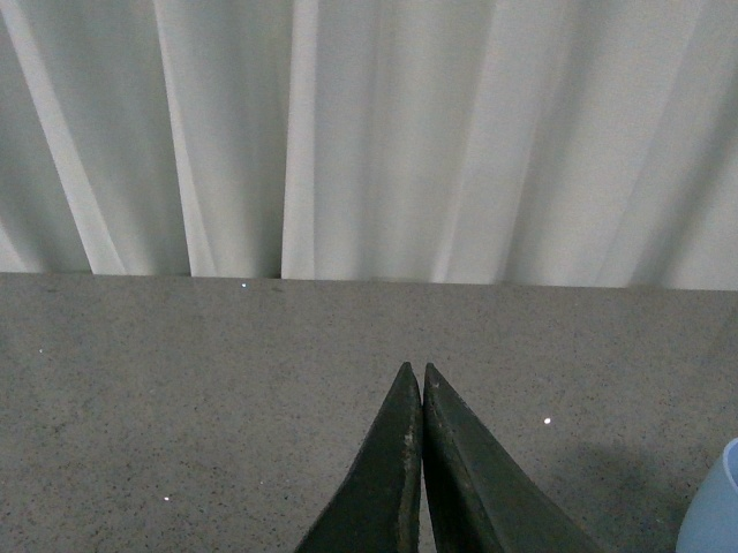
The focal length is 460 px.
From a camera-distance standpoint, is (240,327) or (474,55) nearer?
(474,55)

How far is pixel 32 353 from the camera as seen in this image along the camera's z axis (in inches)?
19.00

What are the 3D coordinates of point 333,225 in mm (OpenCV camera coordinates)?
(-44, -73, 582)

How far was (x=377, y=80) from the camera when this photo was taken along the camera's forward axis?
501 mm

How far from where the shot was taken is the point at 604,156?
0.518 m

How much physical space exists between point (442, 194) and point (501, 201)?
0.073 m

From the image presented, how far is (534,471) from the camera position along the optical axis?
0.380m

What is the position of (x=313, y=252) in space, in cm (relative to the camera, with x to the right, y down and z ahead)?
(-7.2, -4.0, 60.1)

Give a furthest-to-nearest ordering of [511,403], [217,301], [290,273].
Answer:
[290,273]
[217,301]
[511,403]

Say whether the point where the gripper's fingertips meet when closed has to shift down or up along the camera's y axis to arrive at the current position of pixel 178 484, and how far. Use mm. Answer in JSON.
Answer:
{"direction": "down", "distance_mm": 137}

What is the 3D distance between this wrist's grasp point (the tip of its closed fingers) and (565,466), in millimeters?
350

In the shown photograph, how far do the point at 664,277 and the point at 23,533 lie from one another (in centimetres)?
76.1

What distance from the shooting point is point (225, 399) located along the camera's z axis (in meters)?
0.437

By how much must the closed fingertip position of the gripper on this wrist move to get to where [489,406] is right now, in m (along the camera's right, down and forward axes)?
(0.107, 0.097, 0.339)

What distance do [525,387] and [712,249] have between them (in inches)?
14.28

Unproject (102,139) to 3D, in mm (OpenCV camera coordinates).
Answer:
(-299, -161, 513)

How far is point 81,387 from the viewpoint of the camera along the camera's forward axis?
0.442 metres

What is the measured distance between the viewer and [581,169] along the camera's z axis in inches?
21.07

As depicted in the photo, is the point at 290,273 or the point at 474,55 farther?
the point at 290,273

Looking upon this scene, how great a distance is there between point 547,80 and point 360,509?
53.1 centimetres

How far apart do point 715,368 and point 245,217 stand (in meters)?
0.570

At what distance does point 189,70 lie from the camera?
0.454 metres

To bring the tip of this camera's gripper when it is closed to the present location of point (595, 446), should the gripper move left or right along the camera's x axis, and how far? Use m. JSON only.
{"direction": "right", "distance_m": 0.192}

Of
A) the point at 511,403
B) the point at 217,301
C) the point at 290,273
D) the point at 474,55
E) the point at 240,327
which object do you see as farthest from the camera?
the point at 290,273

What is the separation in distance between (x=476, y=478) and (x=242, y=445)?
36.7 cm

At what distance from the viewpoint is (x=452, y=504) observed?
0.073 m
